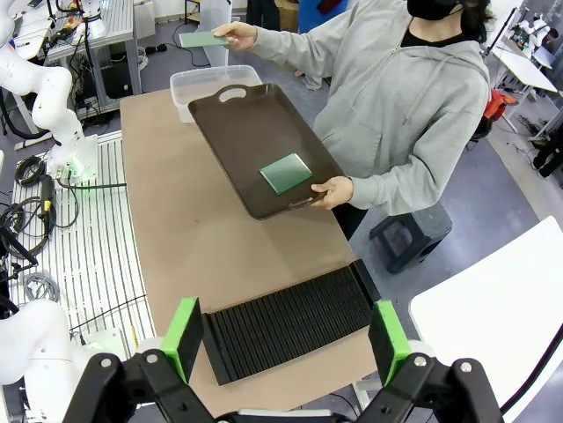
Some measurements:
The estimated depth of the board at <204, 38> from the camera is 754mm.
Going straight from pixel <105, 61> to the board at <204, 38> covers 1956mm.
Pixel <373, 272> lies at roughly 1902mm from the camera.
